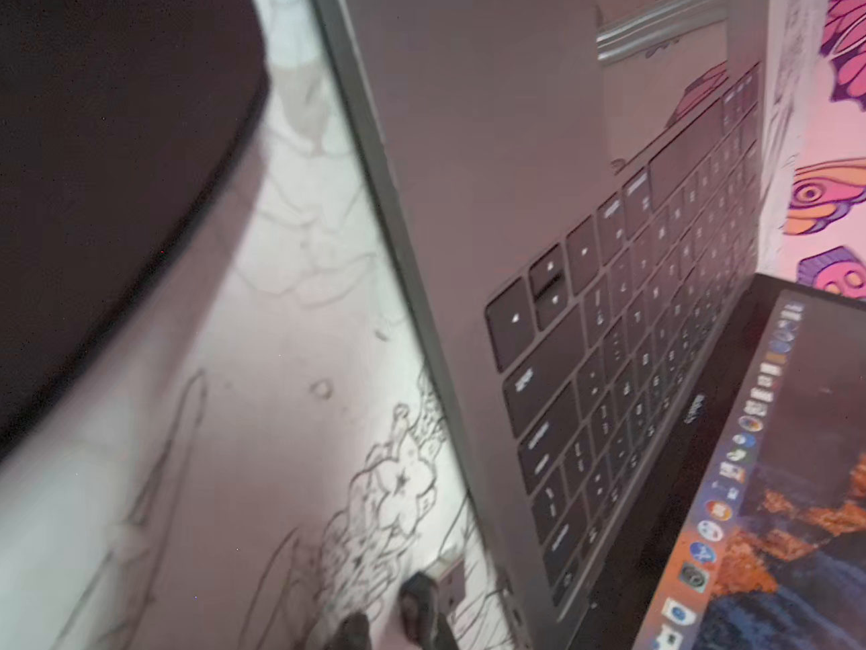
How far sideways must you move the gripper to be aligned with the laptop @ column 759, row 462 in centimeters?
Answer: right by 16.0 cm
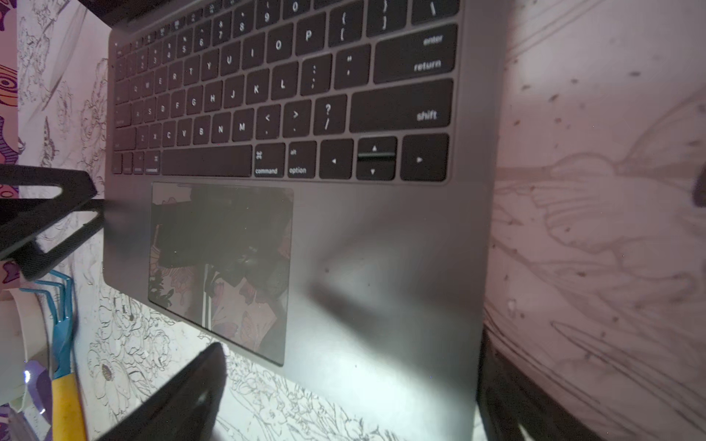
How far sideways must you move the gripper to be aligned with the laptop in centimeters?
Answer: left by 2.3 cm
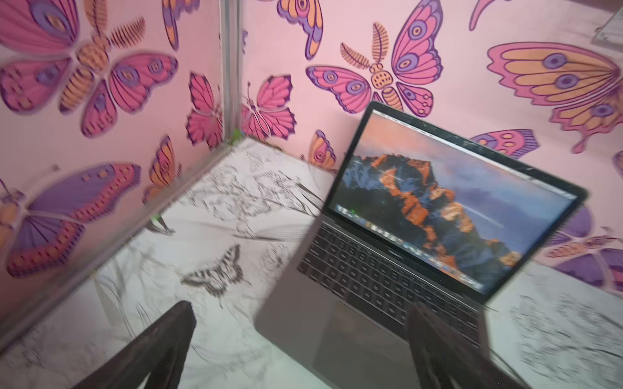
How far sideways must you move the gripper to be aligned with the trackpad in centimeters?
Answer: right by 7.6 cm
